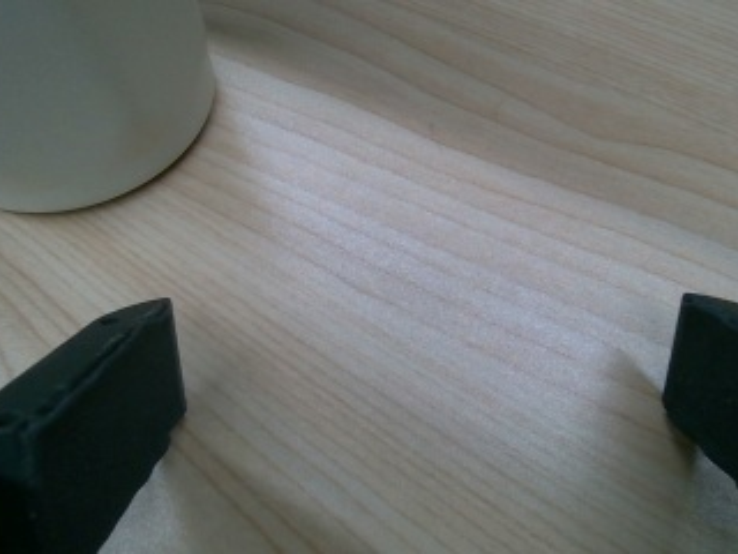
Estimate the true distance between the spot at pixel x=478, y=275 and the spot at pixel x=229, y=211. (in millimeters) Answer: Best guess: 59 mm.
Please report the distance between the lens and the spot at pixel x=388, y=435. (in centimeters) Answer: Roughly 9.5 cm from the viewpoint.
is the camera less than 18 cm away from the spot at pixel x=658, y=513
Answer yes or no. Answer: yes
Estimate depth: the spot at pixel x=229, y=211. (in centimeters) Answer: It's 11.8 cm away.
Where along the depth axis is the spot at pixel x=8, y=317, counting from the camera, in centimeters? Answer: Approximately 10.7 cm.
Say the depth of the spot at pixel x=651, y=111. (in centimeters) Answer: The depth is 13.0 cm.
